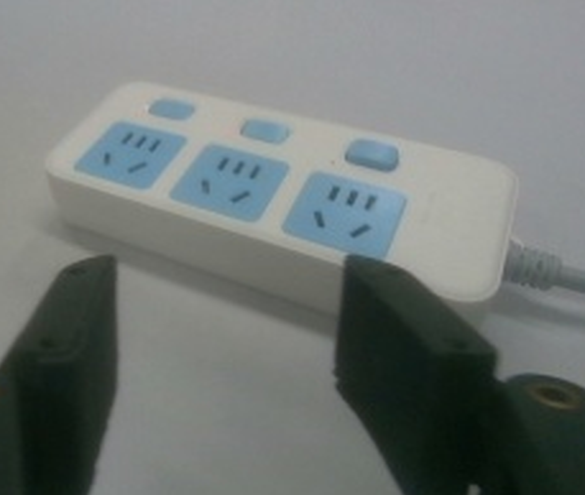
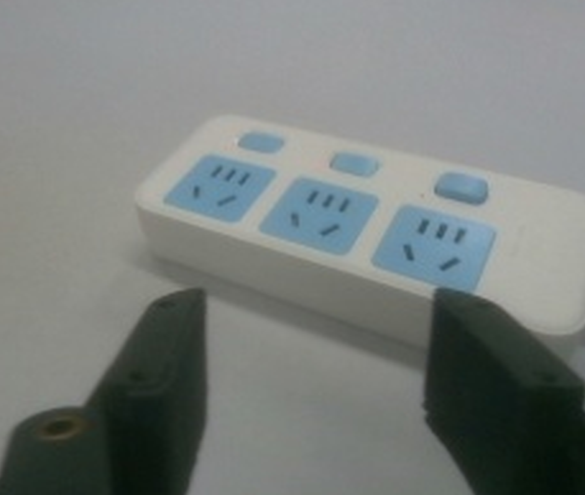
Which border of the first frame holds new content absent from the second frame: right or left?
right

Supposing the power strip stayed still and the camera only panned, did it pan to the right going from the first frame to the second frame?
no

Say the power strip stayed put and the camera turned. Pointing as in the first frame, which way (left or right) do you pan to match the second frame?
left

